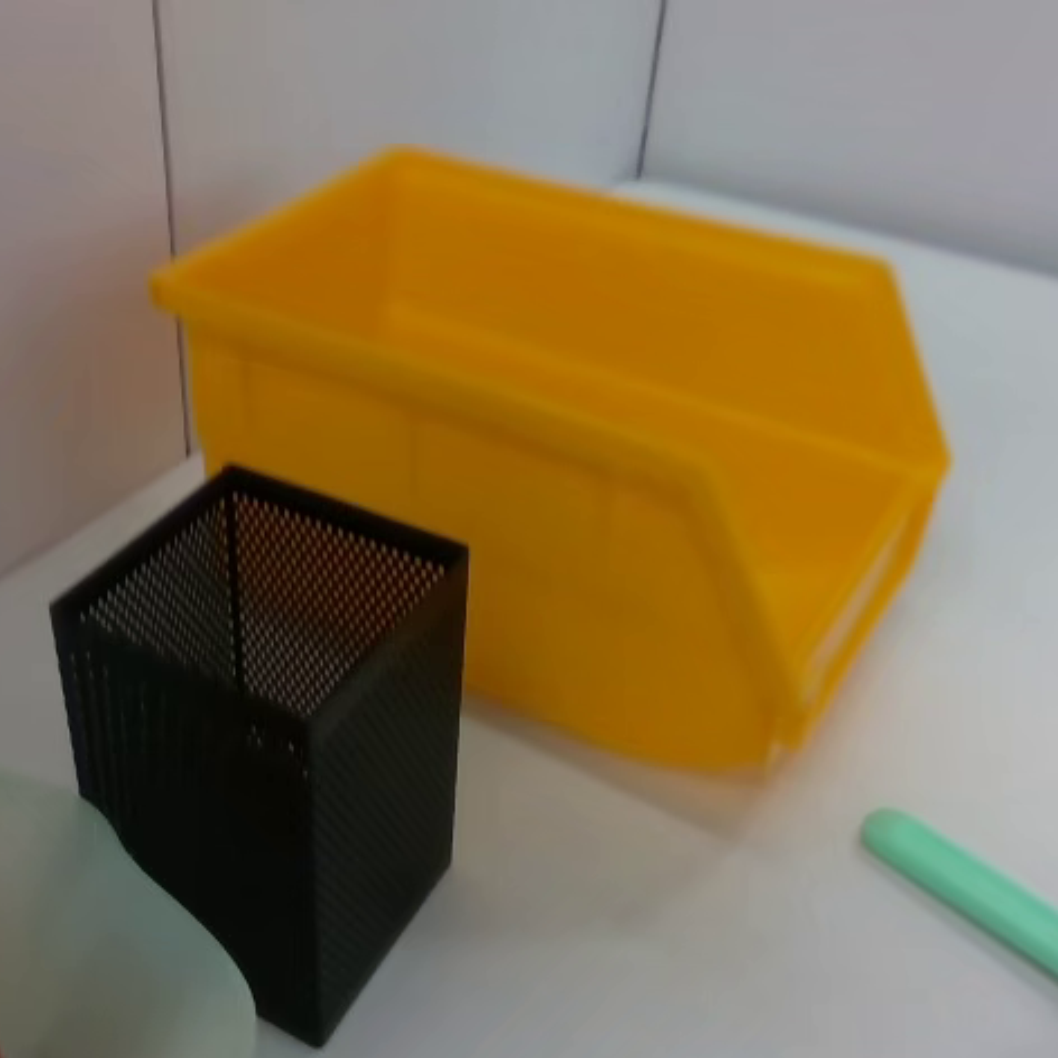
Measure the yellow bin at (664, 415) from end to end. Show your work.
Actual span ≈ 23.7 cm
Opposite edges: (194, 375), (916, 546)
Apparent span = √((916 - 194)² + (546 - 375)²) = 742 px
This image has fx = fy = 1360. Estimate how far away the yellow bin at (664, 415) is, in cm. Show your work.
Distance from the camera = focal length · actual span / apparent span = 1360 · 23.7 / 742 = 43.4 cm
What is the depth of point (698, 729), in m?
0.384
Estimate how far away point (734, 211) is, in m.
0.768
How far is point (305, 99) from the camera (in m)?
0.537
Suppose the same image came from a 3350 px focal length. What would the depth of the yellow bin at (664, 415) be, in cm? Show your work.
Distance from the camera = focal length · actual span / apparent span = 3350 · 23.7 / 742 = 107.0 cm
